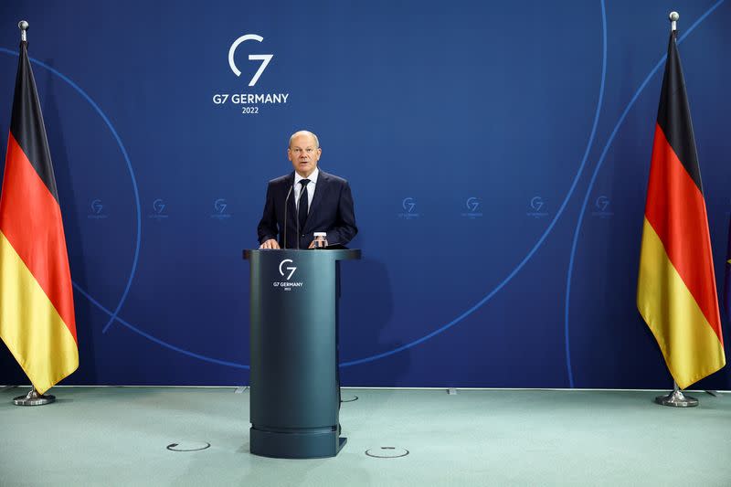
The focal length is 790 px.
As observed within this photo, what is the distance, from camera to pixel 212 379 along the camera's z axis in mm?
5746

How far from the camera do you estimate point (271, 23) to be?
5688 millimetres

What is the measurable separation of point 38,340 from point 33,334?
51 millimetres

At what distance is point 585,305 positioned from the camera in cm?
559

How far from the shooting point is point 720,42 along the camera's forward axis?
5.47 meters

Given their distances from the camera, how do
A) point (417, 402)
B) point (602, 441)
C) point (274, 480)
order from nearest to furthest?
point (274, 480) < point (602, 441) < point (417, 402)

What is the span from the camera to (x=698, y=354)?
517cm

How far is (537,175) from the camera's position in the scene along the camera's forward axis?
5.59 meters

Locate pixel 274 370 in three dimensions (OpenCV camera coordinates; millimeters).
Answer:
(-433, 604, 3773)

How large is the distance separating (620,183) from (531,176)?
2.05ft

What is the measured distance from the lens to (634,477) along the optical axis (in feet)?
11.3

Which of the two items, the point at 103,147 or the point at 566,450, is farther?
the point at 103,147

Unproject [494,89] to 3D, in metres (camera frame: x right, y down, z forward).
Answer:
(0.92, -1.09, 5.62)

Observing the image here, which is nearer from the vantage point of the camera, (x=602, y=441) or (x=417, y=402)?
(x=602, y=441)

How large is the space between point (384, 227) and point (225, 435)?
2.00m

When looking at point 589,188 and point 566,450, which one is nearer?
point 566,450

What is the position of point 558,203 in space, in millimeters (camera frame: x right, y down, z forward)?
(1361, -283, 5586)

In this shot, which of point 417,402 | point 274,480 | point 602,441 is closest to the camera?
point 274,480

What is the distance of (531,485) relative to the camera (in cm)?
332

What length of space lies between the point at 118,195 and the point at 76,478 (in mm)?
2743

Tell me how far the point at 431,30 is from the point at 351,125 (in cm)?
88

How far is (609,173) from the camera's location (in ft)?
18.2

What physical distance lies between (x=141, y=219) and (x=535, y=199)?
2.84 meters
